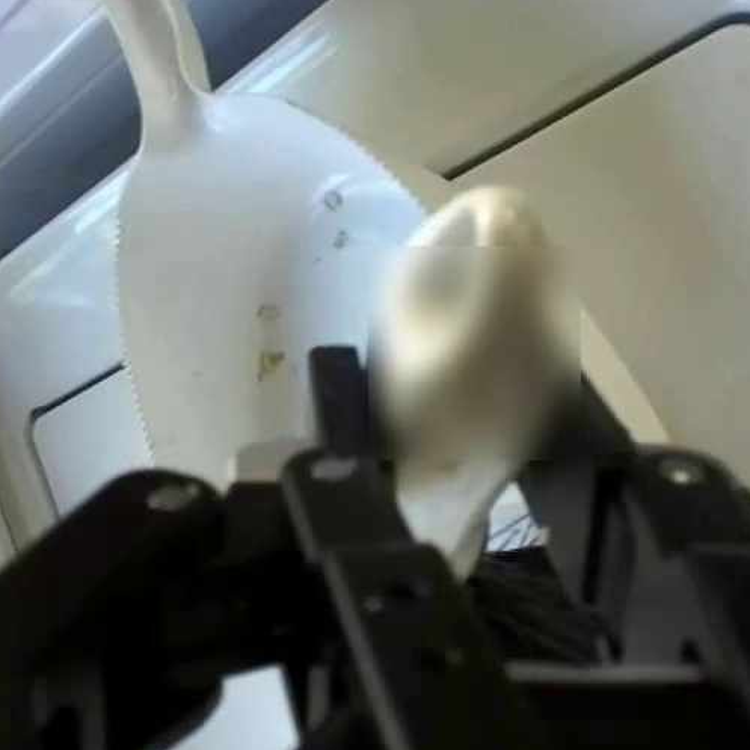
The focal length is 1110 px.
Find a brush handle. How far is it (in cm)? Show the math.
Position in the image: (479, 328)
Endpoints: (373, 317), (548, 416)
Span in pixels = √((548 - 373)² + (416 - 317)²) = 201 px
True span ≈ 2.7 cm
Depth = focal length · true span / span in pixels = 1110 · 2.7 / 201 = 14.9 cm
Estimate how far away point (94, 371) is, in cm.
58.7
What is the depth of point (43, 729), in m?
0.093
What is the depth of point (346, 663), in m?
0.091
